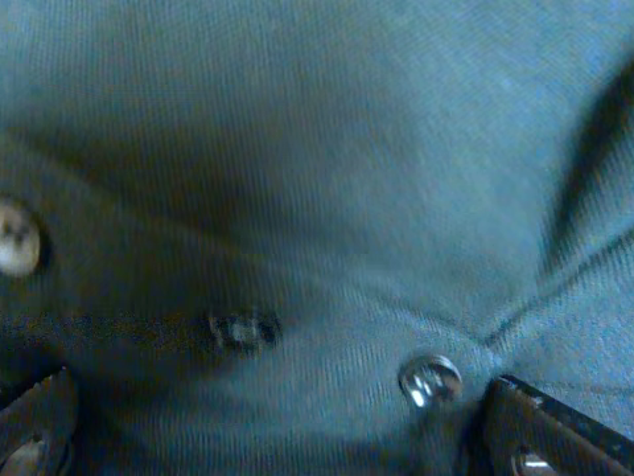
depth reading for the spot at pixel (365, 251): 9 cm
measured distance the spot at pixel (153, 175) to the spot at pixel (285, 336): 4 cm
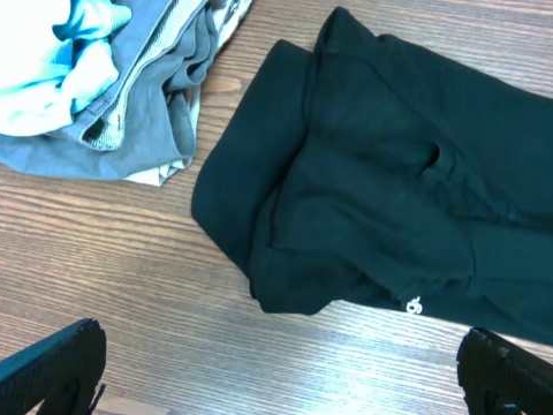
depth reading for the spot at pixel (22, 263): 33 cm
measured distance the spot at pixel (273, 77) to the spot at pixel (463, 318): 25 cm
